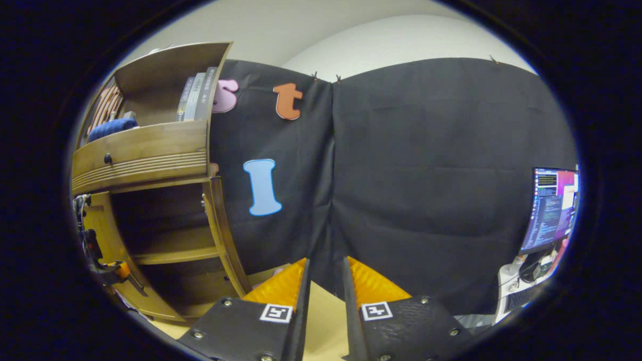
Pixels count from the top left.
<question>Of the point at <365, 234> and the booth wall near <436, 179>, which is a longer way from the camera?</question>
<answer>point at <365, 234></answer>
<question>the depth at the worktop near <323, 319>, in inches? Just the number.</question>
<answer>17.0</answer>
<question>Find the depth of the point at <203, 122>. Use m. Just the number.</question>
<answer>0.314</answer>
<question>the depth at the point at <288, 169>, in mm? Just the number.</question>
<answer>856</answer>
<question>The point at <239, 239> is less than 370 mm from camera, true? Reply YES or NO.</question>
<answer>NO</answer>
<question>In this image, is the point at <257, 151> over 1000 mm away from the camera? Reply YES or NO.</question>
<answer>NO</answer>
